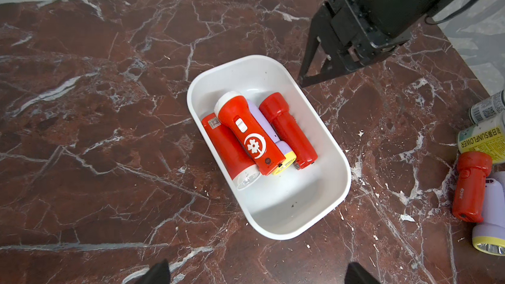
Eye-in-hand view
> Picture this frame reflected across its vertical center line. On which side of the red flashlight, left or right, does the white flower logo land?
Right.
> If a robot asked for the leftmost of the white flower logo and the red flashlight picked the white flower logo, did it make a mistake?
No.
